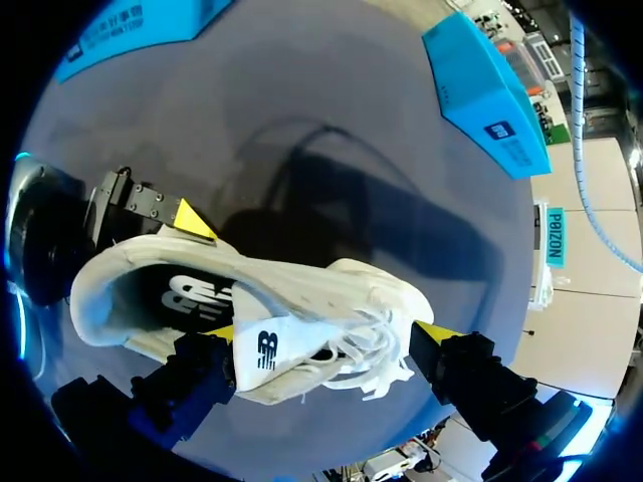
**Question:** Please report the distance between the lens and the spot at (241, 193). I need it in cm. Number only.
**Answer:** 17.2

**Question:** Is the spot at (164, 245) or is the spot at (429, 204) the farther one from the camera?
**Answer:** spot at (429, 204)

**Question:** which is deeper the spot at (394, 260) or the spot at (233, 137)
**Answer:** spot at (394, 260)

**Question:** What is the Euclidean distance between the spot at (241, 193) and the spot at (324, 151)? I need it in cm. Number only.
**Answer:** 9.3

